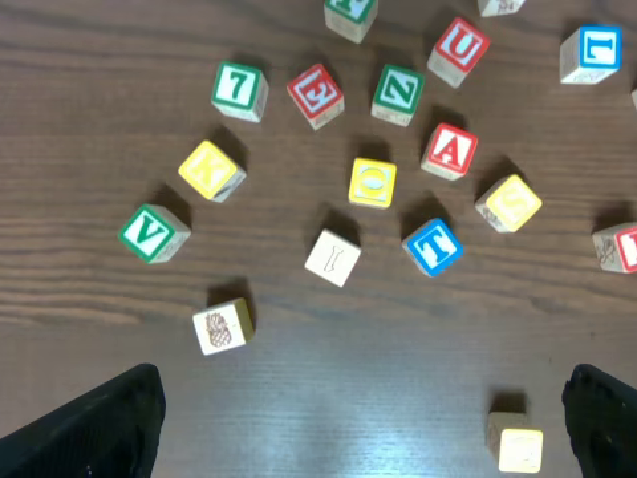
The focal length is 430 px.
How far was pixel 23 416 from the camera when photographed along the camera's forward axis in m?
0.347

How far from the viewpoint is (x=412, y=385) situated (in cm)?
32.5

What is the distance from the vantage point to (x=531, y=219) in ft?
1.043

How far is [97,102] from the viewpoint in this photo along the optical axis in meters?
0.343

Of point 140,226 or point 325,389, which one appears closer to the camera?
point 140,226

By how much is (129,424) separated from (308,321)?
0.806 feet

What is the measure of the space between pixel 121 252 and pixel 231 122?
0.129m

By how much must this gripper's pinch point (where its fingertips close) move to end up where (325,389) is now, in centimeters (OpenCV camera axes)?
(-0.2, 8.1, 23.5)

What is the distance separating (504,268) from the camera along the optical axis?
1.048 feet

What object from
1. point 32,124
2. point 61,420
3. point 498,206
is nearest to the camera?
point 61,420

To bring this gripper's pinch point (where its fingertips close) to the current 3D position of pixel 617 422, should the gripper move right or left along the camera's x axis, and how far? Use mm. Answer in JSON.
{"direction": "right", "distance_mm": 44}

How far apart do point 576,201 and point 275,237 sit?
0.234m

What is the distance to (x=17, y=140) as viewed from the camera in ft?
1.141

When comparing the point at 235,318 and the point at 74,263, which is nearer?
the point at 235,318

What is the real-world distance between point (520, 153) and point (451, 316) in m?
0.137

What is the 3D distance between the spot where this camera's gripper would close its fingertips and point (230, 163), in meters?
0.236

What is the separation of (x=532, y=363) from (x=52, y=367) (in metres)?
0.368

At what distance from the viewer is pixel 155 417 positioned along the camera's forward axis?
99 millimetres

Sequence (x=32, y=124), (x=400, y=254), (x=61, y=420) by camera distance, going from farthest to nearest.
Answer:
1. (x=32, y=124)
2. (x=400, y=254)
3. (x=61, y=420)

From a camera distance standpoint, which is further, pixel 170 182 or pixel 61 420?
pixel 170 182

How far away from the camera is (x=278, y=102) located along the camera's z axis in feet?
1.091

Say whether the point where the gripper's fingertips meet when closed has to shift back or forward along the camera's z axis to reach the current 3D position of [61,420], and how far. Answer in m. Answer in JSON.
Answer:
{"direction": "back", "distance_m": 0.021}

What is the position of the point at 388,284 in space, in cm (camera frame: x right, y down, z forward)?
(5.4, 3.5, 32.6)

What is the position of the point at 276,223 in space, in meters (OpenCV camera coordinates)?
(-0.031, -0.012, 0.333)

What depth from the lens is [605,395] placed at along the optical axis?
2.94 inches

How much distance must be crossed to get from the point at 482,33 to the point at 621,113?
12.6cm

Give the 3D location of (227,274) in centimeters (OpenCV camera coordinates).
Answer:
(-6.8, 2.7, 33.5)
